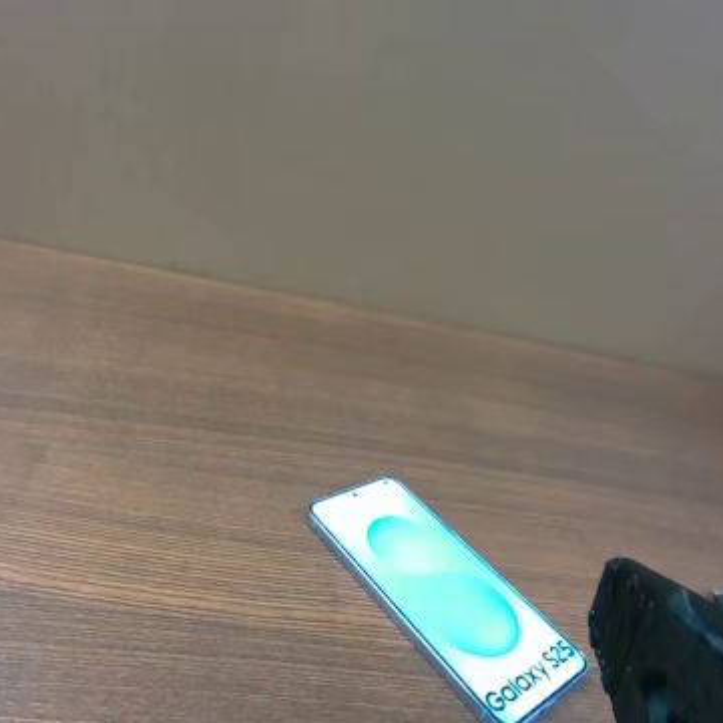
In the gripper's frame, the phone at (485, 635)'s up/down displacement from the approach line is 18.3 centimetres down.
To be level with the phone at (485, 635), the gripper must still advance 15.2 centimetres.
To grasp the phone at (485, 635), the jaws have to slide right.
